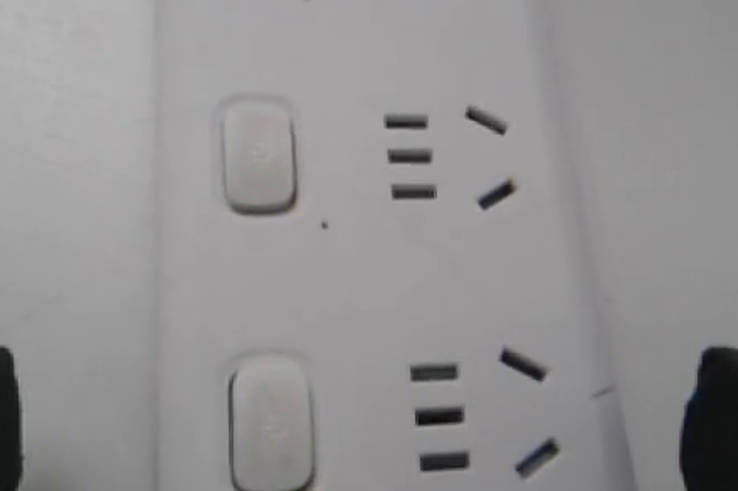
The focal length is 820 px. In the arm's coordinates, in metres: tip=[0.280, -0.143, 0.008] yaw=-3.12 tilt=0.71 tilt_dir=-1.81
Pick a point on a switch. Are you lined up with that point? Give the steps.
Switch: at (273, 458)
Spot straight below the gripper: (365, 438)
Error right in the picture ≈ -0.013 m
Error up in the picture ≈ -0.003 m
Picture right, in the arm's axes = (cos(yaw), sin(yaw)) = (cos(-3.12), sin(-3.12)) = (-1.000, -0.022)
Picture up, in the arm's axes = (-sin(yaw), cos(yaw)) = (0.022, -1.000)
Move = error right * picture right + error up * picture up = -0.013 * (-1.000, -0.022) + (-0.003) * (0.022, -1.000) = (0.013, 0.003) m
Goal = tip + move = (0.280, -0.143) + (0.013, 0.003) = (0.293, -0.140) m
Length of the move = sqrt(0.013^2 + 0.003^2) = 0.013 m
Lined up (within 0.02 m)? 0.013 < 0.02, so yes
